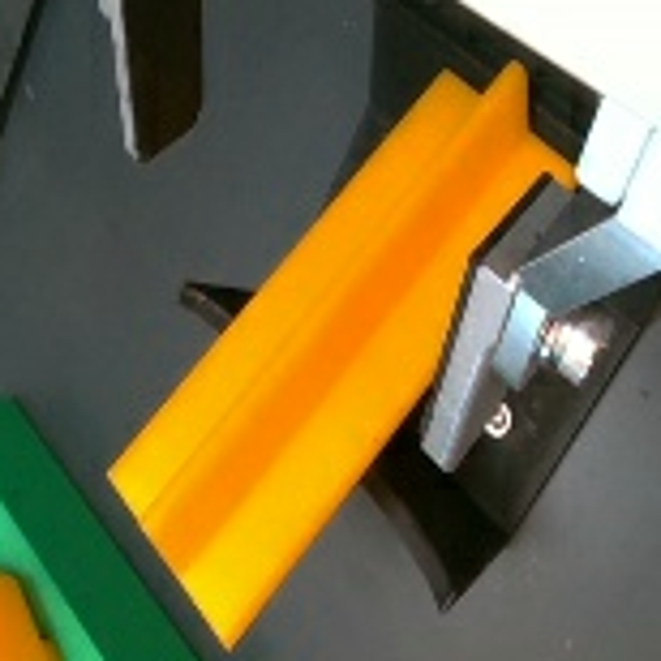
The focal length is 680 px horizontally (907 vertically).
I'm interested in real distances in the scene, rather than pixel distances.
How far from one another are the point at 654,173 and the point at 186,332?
0.257m

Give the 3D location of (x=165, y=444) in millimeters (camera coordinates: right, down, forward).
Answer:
(-47, 25, 189)

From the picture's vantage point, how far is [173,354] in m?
0.330

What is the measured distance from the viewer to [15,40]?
37.1cm

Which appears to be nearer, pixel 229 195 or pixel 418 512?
pixel 418 512

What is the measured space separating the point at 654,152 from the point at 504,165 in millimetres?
126

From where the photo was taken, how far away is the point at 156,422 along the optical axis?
7.55 inches

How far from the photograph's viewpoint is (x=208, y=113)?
323mm

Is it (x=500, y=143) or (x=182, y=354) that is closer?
(x=500, y=143)

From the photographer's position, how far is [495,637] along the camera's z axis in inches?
10.20

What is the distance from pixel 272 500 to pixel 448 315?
66mm

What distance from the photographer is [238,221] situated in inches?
12.38

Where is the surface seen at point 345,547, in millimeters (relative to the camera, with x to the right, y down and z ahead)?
(6, 70, 287)

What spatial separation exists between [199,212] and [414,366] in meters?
0.164

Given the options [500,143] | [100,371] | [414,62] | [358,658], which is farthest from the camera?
[100,371]

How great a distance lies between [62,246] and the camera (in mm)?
367

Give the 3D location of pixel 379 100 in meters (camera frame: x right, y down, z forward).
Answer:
(0.019, -0.068, 0.275)

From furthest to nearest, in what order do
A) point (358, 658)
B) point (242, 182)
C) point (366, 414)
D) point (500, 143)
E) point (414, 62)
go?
point (242, 182)
point (358, 658)
point (414, 62)
point (500, 143)
point (366, 414)

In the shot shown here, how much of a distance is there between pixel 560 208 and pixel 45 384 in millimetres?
329

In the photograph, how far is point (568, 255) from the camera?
4.15 inches

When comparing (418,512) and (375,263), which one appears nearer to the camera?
(375,263)

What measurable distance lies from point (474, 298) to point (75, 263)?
0.297m

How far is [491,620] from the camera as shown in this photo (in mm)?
260
